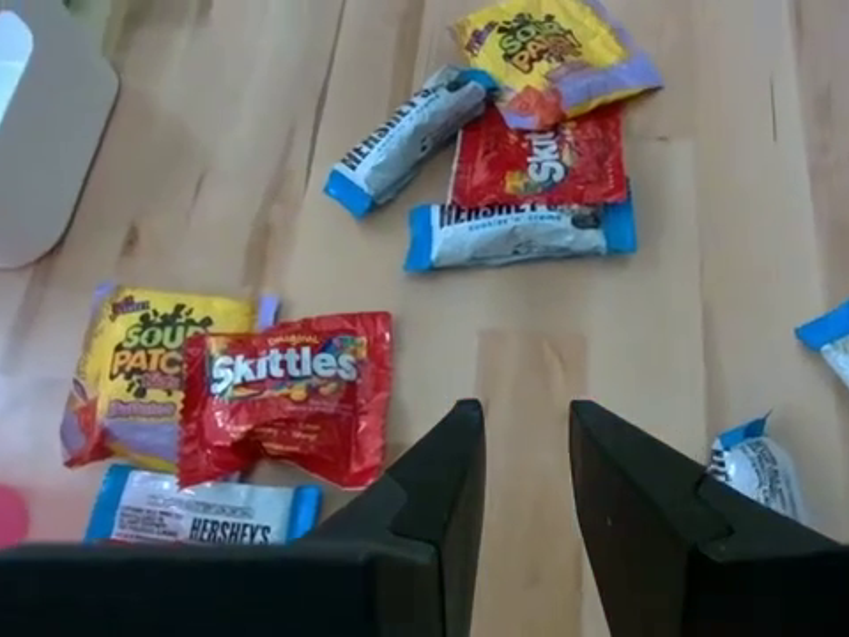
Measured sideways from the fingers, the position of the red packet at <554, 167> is 2.2 cm right.
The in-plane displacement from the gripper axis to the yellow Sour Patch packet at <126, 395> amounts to 14.7 cm left and 4.6 cm down.
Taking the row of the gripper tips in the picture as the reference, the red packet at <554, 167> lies above it.
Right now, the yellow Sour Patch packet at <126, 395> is 18.5 cm from the gripper tips.
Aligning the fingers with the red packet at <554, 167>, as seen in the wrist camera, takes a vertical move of 3.6 cm up.
